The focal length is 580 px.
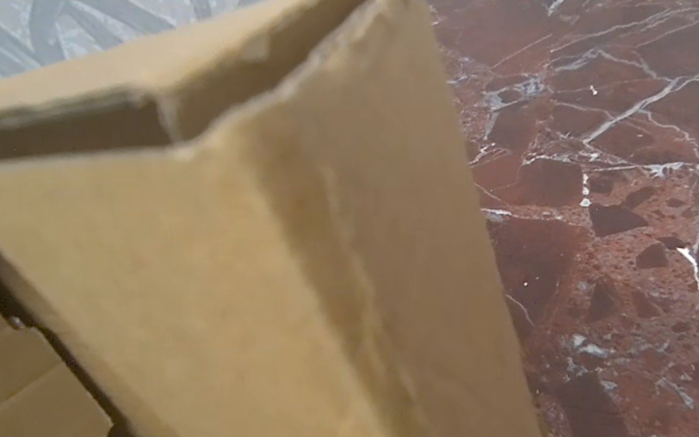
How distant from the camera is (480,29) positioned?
0.511 meters

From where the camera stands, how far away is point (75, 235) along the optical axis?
0.261 ft

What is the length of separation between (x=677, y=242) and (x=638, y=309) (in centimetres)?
4.4

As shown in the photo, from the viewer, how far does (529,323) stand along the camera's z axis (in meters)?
0.256

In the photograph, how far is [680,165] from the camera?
294mm

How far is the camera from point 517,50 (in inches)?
18.03

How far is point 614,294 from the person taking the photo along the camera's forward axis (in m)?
0.248

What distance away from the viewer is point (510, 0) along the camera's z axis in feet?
1.757

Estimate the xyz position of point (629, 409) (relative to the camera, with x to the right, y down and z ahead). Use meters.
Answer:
(0.108, 0.069, 0.206)

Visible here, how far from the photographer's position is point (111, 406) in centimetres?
19.2

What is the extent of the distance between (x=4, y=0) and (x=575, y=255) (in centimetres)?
55.4

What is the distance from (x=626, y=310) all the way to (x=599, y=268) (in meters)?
0.028

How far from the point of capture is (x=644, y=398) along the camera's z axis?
20.7 centimetres

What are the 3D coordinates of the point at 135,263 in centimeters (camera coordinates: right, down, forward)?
(-2.5, 0.5, 7.5)

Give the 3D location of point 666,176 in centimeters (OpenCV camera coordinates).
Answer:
(17.1, -2.1, 29.2)

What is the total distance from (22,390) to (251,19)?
15.5 cm

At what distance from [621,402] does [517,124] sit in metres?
0.213
